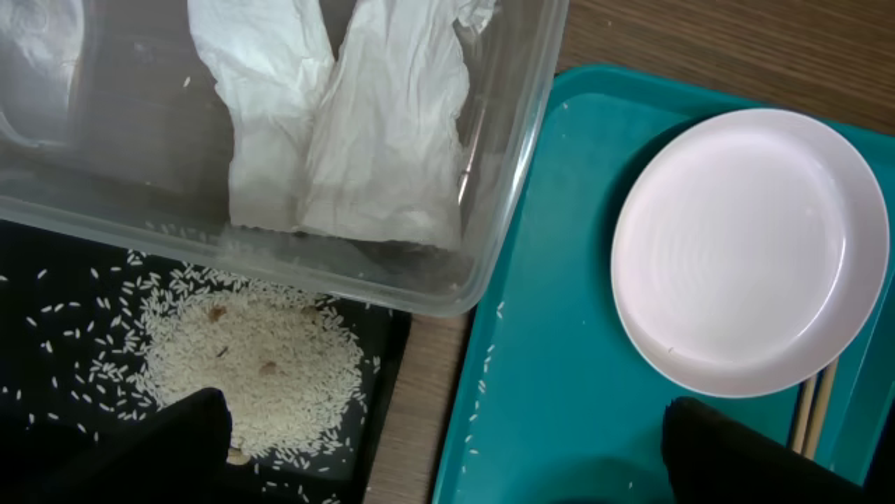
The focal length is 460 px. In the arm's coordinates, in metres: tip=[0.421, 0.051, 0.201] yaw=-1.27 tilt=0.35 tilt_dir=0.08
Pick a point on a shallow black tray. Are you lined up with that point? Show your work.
Shallow black tray: pixel (35, 249)
Spot straight below the gripper: (427, 304)
Offset right in the picture ≈ -0.239 m
Offset up in the picture ≈ 0.013 m
Picture right, in the arm's axes = (cos(yaw), sin(yaw)) = (cos(-1.27), sin(-1.27)) = (0.296, -0.955)
Picture up, in the arm's axes = (-sin(yaw), cos(yaw)) = (0.955, 0.296)
Move = offset right × picture right + offset up × picture up = -0.239 × (0.296, -0.955) + 0.013 × (0.955, 0.296) = (-0.058, 0.232) m
New position = tip + move = (0.421, 0.051) + (-0.058, 0.232) = (0.363, 0.283) m
Distance to move = √((-0.058)² + 0.232²) = 0.239 m
Lined up (within 0.02 m)? 0.239 ≥ 0.02, so no
